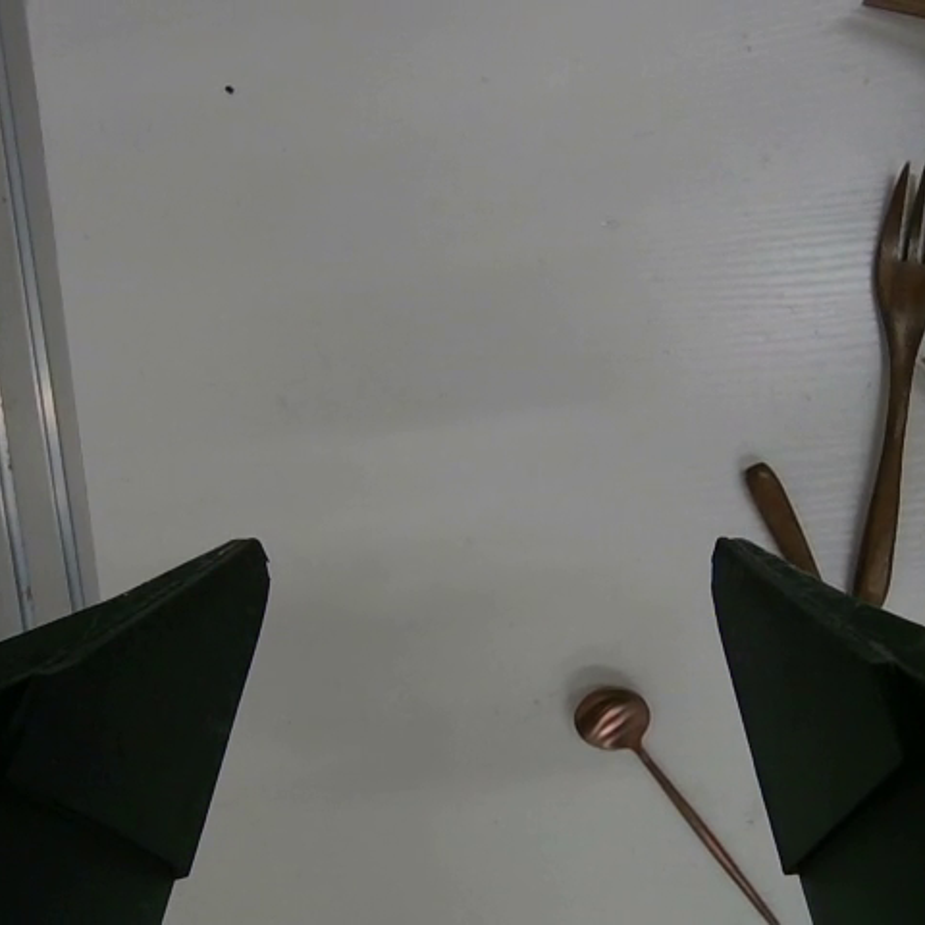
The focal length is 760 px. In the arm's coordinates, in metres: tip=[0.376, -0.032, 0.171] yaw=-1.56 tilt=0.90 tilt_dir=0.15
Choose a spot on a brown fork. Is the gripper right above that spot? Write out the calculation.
Brown fork: pixel (912, 259)
Going straight down, the gripper lands at: (569, 511)
Offset right in the image ~ 0.127 m
Offset up in the image ~ 0.093 m
Image right, in the arm's axes = (cos(yaw), sin(yaw)) = (cos(-1.56), sin(-1.56)) = (0.011, -1.000)
Image up, in the arm's axes = (-sin(yaw), cos(yaw)) = (1.000, 0.011)
Move = offset right * image right + offset up * image up = 0.127 * (0.011, -1.000) + 0.093 * (1.000, 0.011) = (0.094, -0.126) m
Goal = tip + move = (0.376, -0.032) + (0.094, -0.126) = (0.470, -0.158) m
Length of the move = sqrt(0.094**2 + (-0.126)**2) = 0.157 m
Lined up (within 0.02 m)? 0.157 >= 0.02, so no
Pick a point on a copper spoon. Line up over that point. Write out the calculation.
Copper spoon: pixel (611, 717)
Going straight down, the gripper lands at: (569, 511)
Offset right in the image ~ 0.017 m
Offset up in the image ~ -0.079 m
Image right, in the arm's axes = (cos(yaw), sin(yaw)) = (cos(-1.56), sin(-1.56)) = (0.011, -1.000)
Image up, in the arm's axes = (-sin(yaw), cos(yaw)) = (1.000, 0.011)
Move = offset right * image right + offset up * image up = 0.017 * (0.011, -1.000) + (-0.079) * (1.000, 0.011) = (-0.079, -0.018) m
Goal = tip + move = (0.376, -0.032) + (-0.079, -0.018) = (0.297, -0.050) m
Length of the move = sqrt((-0.079)**2 + (-0.018)**2) = 0.081 m
Lined up before the move (within 0.02 m)? 0.081 >= 0.02, so no
